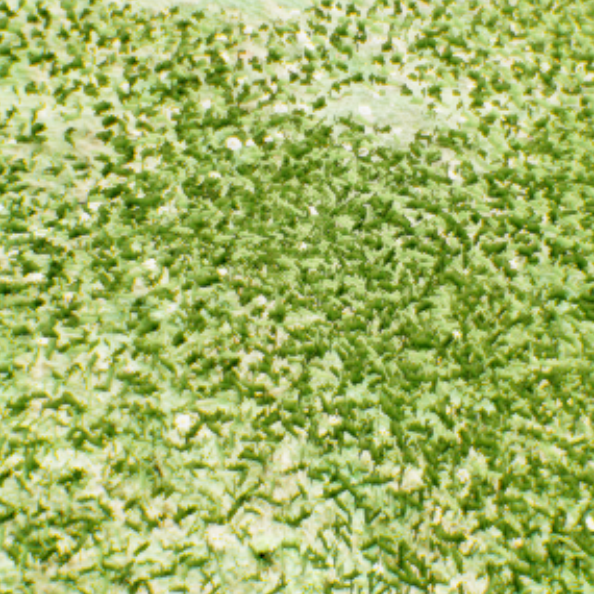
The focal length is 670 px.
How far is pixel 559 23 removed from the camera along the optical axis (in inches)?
239

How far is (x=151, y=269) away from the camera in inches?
156

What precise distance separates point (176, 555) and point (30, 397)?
1.07 meters

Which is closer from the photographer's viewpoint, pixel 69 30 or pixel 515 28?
pixel 69 30

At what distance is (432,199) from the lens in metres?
4.25

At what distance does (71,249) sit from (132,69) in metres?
1.67

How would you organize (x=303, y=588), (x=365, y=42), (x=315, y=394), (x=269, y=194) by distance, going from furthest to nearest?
(x=365, y=42) > (x=269, y=194) > (x=315, y=394) > (x=303, y=588)

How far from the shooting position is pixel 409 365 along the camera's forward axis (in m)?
3.57

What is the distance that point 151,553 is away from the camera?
10.4 feet

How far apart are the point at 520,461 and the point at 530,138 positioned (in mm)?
2537

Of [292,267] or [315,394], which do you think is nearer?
[315,394]

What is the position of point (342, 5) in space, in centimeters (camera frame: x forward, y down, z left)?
(588, -271, -43)

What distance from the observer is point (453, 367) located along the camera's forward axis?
362 cm

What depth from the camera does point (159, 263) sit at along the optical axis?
3.99 m

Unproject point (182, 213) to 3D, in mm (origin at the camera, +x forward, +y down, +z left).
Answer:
(4134, -532, 693)

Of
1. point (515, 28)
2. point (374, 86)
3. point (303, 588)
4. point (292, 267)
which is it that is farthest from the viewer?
point (515, 28)

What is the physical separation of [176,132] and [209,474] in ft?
7.71

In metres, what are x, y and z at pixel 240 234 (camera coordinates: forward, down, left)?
(4.07, -0.40, 0.33)

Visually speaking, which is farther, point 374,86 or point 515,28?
point 515,28

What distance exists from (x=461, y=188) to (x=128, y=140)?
88.0 inches

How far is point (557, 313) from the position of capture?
145 inches

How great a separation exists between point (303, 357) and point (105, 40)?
125 inches

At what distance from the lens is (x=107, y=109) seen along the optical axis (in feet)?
15.2
